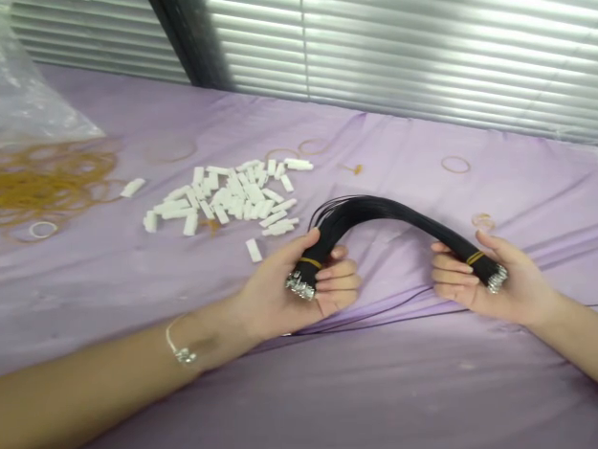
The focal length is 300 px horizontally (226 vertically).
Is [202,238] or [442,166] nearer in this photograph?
[202,238]

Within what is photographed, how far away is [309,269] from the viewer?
27.2cm

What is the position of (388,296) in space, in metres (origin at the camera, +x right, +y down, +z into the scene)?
(0.087, 0.094, 0.293)

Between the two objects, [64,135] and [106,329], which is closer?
[106,329]

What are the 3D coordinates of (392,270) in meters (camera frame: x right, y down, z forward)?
(0.097, 0.064, 0.308)

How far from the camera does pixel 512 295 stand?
24.4 cm

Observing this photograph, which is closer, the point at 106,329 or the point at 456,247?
the point at 456,247

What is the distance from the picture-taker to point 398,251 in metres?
0.321

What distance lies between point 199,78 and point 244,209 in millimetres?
330

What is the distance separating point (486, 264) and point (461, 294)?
0.047m

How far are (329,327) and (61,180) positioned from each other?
0.371m

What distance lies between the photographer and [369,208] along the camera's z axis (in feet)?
1.014

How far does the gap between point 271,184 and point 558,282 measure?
14.56 inches

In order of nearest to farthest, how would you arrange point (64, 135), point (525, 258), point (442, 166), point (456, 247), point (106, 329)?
1. point (525, 258)
2. point (456, 247)
3. point (106, 329)
4. point (442, 166)
5. point (64, 135)

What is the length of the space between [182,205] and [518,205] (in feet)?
1.361

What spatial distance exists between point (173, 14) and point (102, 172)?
28.3 centimetres

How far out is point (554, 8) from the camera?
27.4cm

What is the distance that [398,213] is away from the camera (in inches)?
12.17

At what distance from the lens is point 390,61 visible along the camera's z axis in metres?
0.444

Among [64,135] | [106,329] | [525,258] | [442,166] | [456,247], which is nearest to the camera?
[525,258]

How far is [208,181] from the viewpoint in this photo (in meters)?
0.397

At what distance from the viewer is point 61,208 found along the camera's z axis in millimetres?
393

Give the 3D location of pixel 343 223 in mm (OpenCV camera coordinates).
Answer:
(46, -1, 310)
